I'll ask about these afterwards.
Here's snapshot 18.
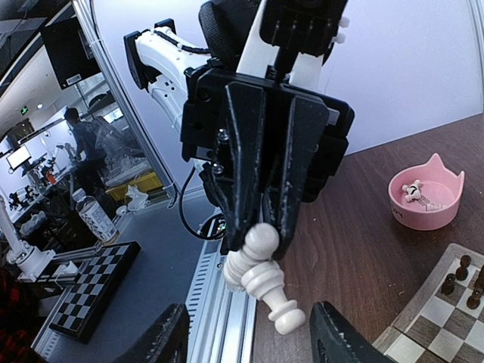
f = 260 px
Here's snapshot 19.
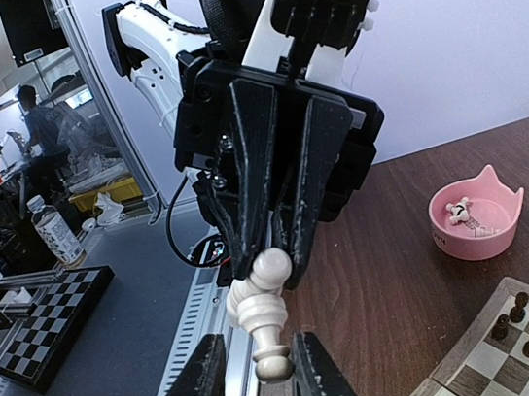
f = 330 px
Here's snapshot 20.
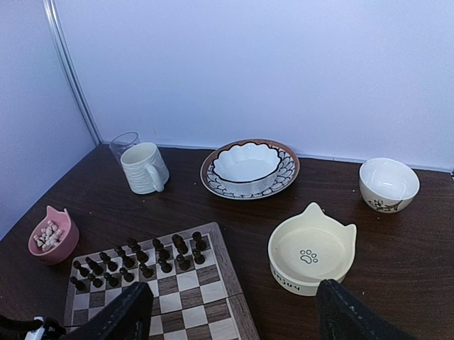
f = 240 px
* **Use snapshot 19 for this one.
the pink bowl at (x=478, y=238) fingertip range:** 13.6 inches
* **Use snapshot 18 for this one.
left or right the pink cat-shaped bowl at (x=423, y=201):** Right
